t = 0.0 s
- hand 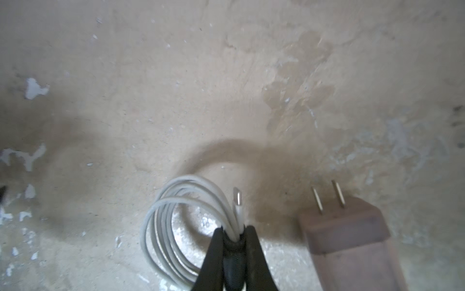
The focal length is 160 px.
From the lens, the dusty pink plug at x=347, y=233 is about 3.4 in away.
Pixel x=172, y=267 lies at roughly 4.4 in from the camera.
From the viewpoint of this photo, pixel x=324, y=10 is 4.6 in away.
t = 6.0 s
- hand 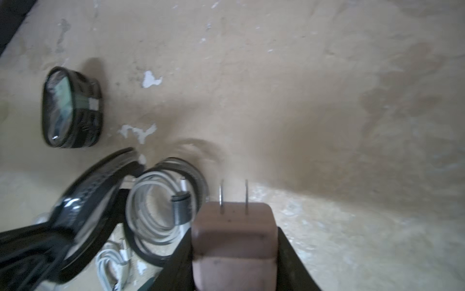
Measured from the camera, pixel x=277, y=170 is 6.2 in away.
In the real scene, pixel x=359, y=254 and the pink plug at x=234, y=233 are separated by 5.1 in, point to point.
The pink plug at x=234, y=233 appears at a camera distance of 2.9 in.
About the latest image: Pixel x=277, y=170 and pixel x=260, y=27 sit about 5.3 in from each other.
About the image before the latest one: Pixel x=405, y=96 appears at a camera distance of 4.1 in.
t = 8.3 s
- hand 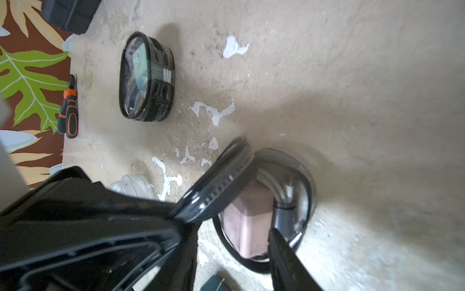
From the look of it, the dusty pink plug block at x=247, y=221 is 4.6 in from the camera.
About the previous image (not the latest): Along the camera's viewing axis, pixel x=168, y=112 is 7.9 in out.
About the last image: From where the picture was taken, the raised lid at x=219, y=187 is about 3.1 in away.
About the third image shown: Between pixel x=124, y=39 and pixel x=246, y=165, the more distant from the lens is pixel x=124, y=39.
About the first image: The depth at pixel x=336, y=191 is 4.4 in.
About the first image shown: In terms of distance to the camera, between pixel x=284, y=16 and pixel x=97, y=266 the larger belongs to pixel x=97, y=266.
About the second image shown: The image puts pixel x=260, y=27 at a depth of 6.5 in.
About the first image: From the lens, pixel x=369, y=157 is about 4.3 in away.
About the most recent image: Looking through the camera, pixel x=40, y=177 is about 20.6 in away.
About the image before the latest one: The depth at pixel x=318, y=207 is 5.7 in.
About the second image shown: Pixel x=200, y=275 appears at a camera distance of 2.9 in.
